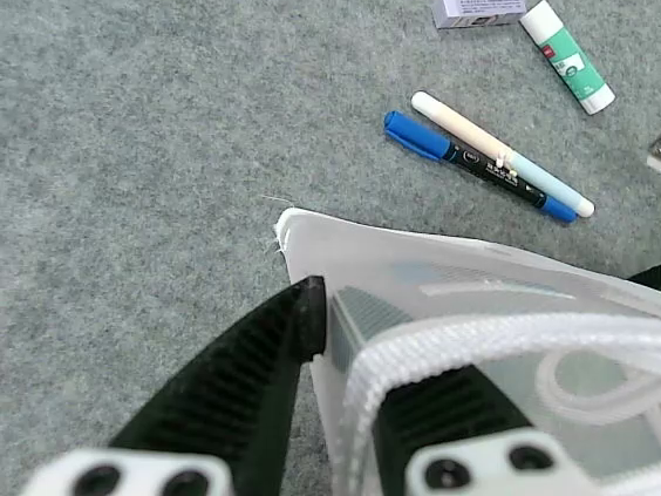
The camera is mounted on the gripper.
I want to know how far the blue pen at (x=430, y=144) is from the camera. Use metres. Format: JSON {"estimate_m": 0.29}
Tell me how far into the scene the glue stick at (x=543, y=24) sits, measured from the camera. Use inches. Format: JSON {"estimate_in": 13}
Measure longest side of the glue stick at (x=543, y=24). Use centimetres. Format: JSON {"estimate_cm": 8}
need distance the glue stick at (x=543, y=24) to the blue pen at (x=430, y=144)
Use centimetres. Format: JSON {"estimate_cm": 11}
